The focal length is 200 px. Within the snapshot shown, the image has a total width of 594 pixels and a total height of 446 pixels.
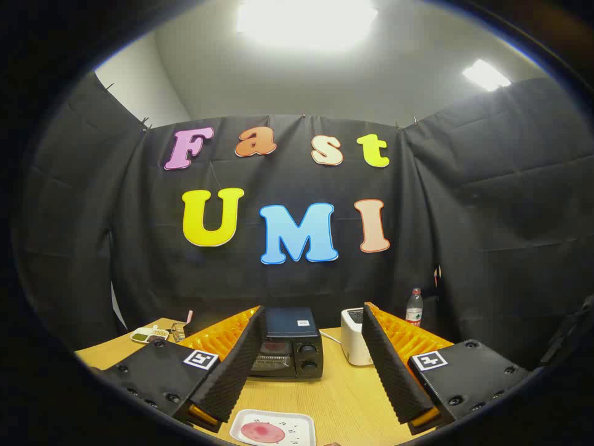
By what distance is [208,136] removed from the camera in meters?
0.933

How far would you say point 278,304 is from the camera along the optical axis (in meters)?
0.780

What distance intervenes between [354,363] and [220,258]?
26.63 inches

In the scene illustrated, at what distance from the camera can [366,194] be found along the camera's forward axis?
3.061ft

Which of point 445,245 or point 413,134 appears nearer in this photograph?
point 445,245

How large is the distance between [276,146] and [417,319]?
42.13 inches

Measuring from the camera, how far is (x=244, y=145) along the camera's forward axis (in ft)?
3.097

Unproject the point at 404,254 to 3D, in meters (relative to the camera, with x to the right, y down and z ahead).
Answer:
(0.524, 0.180, 0.863)

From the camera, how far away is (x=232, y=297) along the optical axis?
763 mm

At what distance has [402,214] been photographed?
2.933 ft

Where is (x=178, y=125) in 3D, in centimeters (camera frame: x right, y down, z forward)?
(-76.5, -68.9, 92.5)

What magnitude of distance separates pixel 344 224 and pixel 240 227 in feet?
1.507

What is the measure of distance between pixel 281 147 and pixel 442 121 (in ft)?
2.901

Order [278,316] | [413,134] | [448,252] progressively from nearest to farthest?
1. [278,316]
2. [448,252]
3. [413,134]

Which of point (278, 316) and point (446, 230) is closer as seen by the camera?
point (278, 316)

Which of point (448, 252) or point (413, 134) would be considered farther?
point (413, 134)

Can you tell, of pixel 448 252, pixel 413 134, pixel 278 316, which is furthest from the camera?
pixel 413 134

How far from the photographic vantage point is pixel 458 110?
1.876 ft

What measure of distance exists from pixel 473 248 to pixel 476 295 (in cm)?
23.2

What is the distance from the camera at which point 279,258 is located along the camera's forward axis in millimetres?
820

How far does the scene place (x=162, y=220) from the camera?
2.587 ft

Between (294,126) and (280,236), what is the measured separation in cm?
70.2

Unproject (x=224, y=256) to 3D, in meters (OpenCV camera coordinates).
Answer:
(-0.308, 0.160, 0.796)
